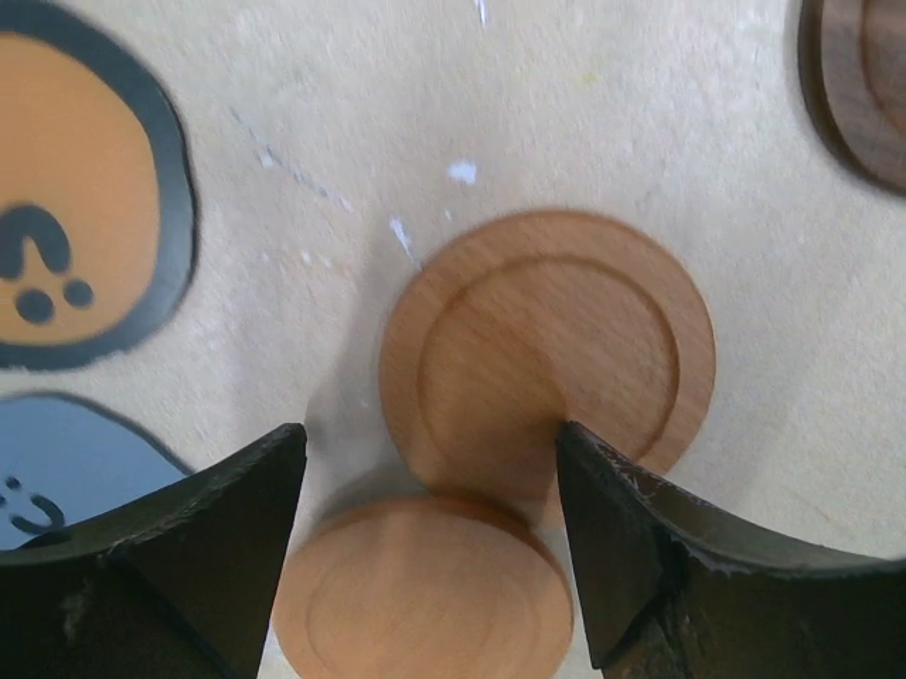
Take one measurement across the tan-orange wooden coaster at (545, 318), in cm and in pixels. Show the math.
Physical size ≈ 8.9 cm
Opposite edges: (393, 433), (697, 291)
Size in the image = √((697 − 393)² + (433 − 291)²) = 336 px
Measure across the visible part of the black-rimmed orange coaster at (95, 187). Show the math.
Physical size ≈ 8.0 cm
Opposite edges: (97, 30), (97, 357)
Size in the image = 357 − 30 = 327 px
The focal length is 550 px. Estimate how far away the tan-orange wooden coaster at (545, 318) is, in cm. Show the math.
Distance = focal length × physical size / size in the image = 550 × 8.9 / 336 = 14.6 cm
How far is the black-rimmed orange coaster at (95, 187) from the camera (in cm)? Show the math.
Distance = focal length × physical size / size in the image = 550 × 8.0 / 327 = 13.5 cm
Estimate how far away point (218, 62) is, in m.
0.128
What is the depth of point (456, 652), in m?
0.174
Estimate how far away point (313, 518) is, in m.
0.165
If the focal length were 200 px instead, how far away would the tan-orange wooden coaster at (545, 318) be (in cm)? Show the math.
Distance = focal length × physical size / size in the image = 200 × 8.9 / 336 = 5.3 cm
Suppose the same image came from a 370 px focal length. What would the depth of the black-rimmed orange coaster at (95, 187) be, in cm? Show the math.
Distance = focal length × physical size / size in the image = 370 × 8.0 / 327 = 9.1 cm
